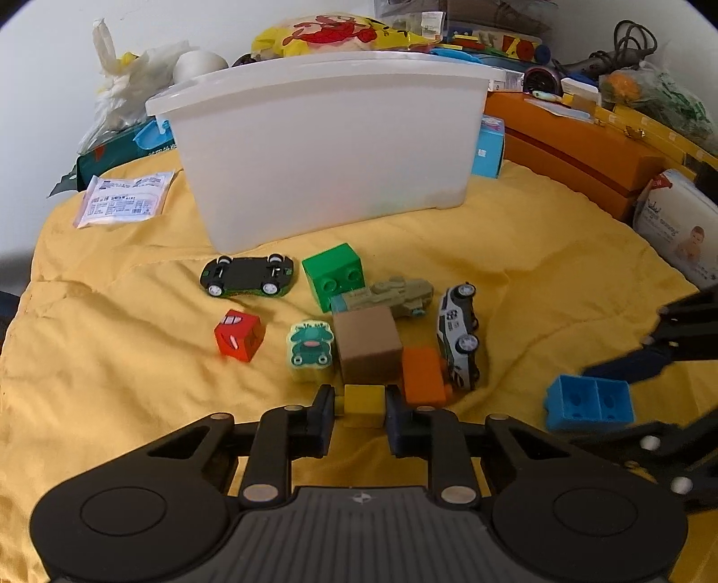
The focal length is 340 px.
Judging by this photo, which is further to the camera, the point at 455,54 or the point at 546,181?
the point at 546,181

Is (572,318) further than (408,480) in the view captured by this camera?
Yes

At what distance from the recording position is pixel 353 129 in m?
0.208

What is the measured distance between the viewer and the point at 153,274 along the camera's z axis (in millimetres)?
225

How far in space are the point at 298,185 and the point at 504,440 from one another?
217 mm

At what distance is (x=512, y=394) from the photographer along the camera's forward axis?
160 mm

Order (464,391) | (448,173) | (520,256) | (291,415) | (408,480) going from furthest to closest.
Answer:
(448,173), (520,256), (464,391), (408,480), (291,415)

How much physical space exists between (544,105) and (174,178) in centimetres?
46.7

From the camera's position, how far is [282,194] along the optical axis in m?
0.232

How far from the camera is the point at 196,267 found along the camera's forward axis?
0.236 metres

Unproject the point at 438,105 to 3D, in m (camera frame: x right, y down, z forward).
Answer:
(0.061, -0.160, 0.210)

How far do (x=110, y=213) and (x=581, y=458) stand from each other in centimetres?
42.2

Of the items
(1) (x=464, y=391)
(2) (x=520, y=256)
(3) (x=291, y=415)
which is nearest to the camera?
(3) (x=291, y=415)

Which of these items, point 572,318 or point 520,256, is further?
point 520,256

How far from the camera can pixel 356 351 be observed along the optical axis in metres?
0.155

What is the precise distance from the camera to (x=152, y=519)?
0.045m

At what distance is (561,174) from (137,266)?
0.466 m

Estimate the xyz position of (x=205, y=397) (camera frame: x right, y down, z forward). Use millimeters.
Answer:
(-82, 42, 164)

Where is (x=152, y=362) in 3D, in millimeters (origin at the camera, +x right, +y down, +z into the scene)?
(-123, 26, 172)

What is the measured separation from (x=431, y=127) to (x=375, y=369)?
191mm

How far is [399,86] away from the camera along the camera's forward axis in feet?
0.619

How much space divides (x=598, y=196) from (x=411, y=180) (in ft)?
0.785

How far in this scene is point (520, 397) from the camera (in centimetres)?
15.9
